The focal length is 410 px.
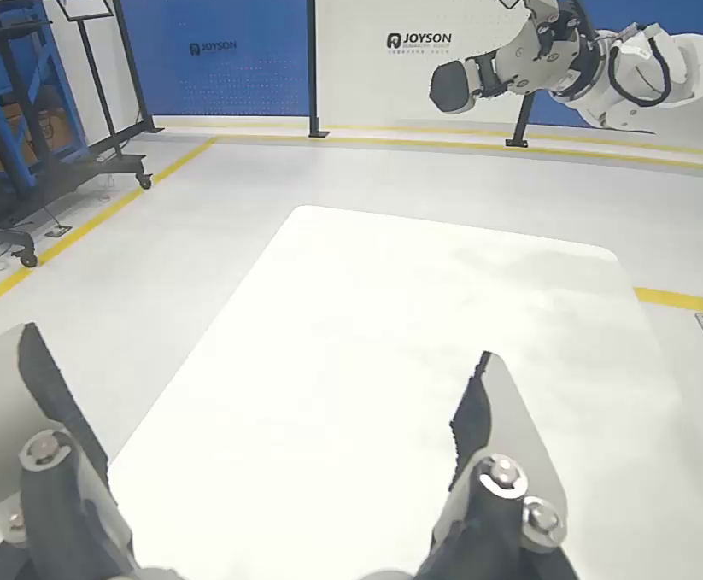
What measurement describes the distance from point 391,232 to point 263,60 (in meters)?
2.835

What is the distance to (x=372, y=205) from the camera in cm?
233.3

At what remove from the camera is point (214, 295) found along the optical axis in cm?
161.2

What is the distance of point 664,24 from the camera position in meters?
2.585

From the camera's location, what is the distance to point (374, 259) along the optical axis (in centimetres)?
73.1

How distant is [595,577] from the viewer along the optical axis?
1.130 feet

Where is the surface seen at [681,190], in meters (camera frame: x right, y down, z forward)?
(1.828, -0.546, 2.588)

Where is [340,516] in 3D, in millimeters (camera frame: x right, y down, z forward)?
(-8, 205, 355)

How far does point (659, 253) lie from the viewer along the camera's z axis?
2.021 m

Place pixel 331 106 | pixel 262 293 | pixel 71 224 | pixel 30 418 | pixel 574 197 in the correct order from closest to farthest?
pixel 30 418 → pixel 262 293 → pixel 71 224 → pixel 574 197 → pixel 331 106

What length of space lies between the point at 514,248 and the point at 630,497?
466 mm

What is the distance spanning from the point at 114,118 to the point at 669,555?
3.878 meters

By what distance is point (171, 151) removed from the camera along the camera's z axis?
10.007ft

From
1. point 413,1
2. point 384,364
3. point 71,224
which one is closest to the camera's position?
point 384,364

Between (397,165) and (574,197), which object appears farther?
(397,165)

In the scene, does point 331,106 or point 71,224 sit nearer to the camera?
point 71,224

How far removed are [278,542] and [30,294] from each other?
6.093ft

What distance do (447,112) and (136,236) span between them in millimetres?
1934

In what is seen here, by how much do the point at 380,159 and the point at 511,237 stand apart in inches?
87.10

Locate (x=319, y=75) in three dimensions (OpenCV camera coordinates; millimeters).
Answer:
(-237, -1527, 3069)

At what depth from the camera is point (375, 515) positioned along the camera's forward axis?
0.360 metres

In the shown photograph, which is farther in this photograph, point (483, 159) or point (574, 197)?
point (483, 159)

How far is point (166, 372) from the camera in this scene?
4.149 ft
